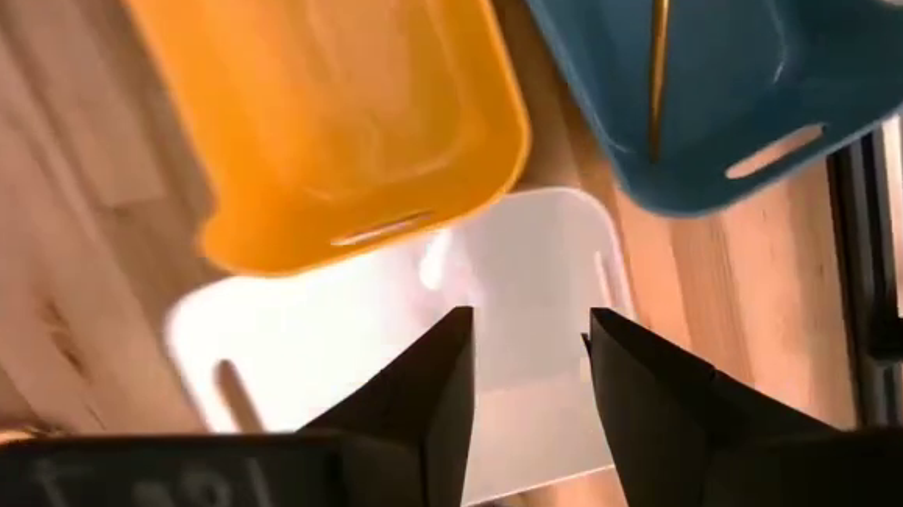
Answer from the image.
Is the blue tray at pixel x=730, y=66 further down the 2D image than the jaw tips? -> no
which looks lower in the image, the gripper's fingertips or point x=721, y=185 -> the gripper's fingertips
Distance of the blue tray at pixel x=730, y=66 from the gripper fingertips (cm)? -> 22.3 cm
